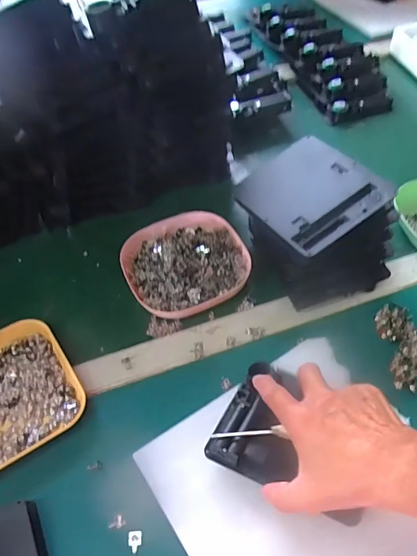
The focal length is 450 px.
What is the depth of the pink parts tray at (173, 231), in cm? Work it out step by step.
Edge pixels: (129, 287), (241, 240)
Actual size ≈ 14.1 cm
Size in pixels = √((241 - 129)² + (287 - 240)²) = 121 px
Depth = focal length · actual size / size in pixels = 450 · 14.1 / 121 = 52.4 cm
